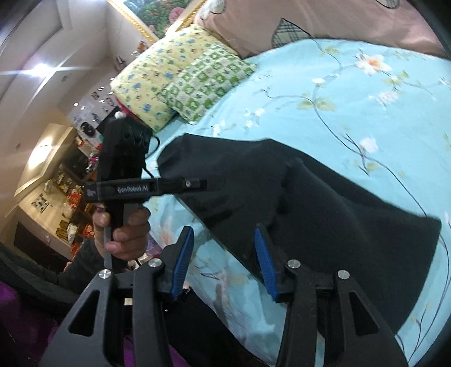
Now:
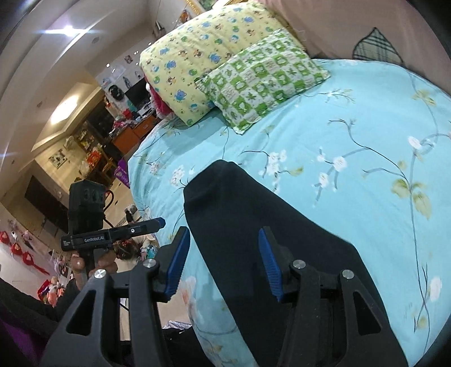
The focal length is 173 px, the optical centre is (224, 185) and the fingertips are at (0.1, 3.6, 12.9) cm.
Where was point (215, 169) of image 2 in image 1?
[176, 141]
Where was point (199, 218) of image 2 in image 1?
[170, 172]
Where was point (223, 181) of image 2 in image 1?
[182, 145]
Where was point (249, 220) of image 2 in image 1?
[202, 160]
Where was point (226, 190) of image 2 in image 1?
[186, 149]
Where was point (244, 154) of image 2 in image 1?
[197, 132]
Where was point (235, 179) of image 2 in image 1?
[190, 141]
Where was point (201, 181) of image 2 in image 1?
[167, 150]
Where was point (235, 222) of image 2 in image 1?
[194, 165]
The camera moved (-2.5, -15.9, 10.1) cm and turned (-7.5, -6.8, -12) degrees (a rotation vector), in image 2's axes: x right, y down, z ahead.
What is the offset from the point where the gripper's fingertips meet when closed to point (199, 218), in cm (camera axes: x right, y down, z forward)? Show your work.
Match in image 1: (170, 172)
Lens distortion: small
Without the rotation = (170, 172) rotated by (7.5, 6.8, 12) degrees = (197, 141)
Disparity in y = 141 - 218 = -77 px
Pixels from centre = 141 - 185 = -44 px
Depth = (focal length * move down - pixels from centre * move ahead) / disparity = (173 * (-15.9) - (-44) * 10.1) / (-77) = (-2750.7 - (-444.4)) / (-77) = -2306.3 / (-77) = 30.0 cm
Right of the camera ≈ -4.3 cm
Down from the camera ≈ 5.9 cm
Offset = (right, down, depth) - fingertips = (-4.3, 5.9, 30.0) - (0.1, 3.6, 12.9) = (-4.4, 2.3, 17.1) cm
Between the fingers? no
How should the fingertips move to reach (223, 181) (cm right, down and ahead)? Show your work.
Match in image 1: (182, 145)
Lens distortion: small
Without the rotation = (182, 145) rotated by (7.5, 6.8, 12) degrees = (214, 115)
Disparity in y = 115 - 181 = -66 px
Pixels from centre = 115 - 185 = -70 px
Depth = (focal length * move down - pixels from centre * move ahead) / disparity = (173 * (-15.9) - (-70) * 10.1) / (-66) = (-2750.7 - (-707)) / (-66) = -2043.7 / (-66) = 31.0 cm
Right of the camera = (x - centre x) * depth / focal length = (223 - 224) * 31.0 / 173 = -0.2 cm
Down from the camera = (y - centre y) * depth / focal length = (181 - 185) * 31.0 / 173 = -0.7 cm
Offset = (right, down, depth) - fingertips = (-0.2, -0.7, 31.0) - (0.1, 3.6, 12.9) = (-0.3, -4.3, 18.1) cm
Between the fingers? no
